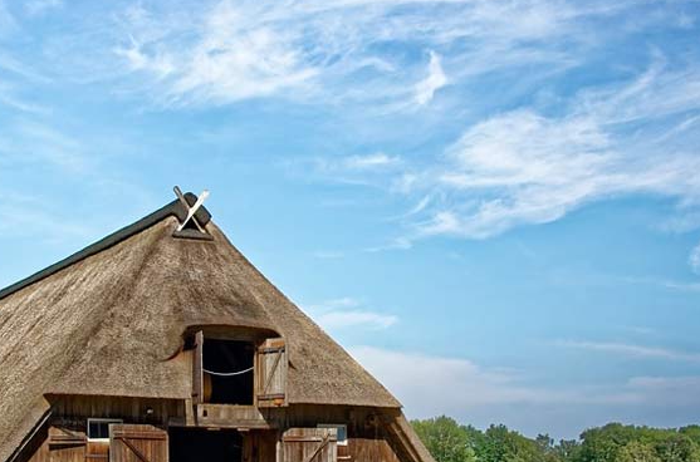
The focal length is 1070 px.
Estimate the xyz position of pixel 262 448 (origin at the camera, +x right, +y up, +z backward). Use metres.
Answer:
(-2.51, -6.22, -30.00)

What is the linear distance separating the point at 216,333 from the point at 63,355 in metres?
4.00

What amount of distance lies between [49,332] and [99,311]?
317 centimetres

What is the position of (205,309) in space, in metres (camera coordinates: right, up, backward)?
(-3.93, -2.14, -28.75)

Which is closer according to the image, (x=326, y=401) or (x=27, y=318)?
(x=326, y=401)

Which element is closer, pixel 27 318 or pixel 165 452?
pixel 165 452

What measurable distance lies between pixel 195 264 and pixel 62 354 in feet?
18.4

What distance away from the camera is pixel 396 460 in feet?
103

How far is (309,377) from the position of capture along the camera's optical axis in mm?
29248

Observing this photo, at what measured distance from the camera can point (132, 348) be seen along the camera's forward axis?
27.1 meters

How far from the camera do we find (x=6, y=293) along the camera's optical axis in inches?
1689

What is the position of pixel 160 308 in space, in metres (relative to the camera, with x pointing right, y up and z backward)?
(-5.17, -2.10, -28.72)

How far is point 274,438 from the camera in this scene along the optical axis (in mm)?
29002

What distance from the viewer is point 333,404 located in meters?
29.1

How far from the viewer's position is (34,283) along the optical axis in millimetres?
40506

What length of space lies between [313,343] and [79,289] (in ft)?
25.5

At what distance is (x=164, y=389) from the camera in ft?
86.5

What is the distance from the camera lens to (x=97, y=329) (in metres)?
27.3

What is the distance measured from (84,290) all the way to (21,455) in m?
7.97

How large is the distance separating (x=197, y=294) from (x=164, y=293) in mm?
947

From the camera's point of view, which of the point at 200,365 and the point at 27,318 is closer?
the point at 200,365
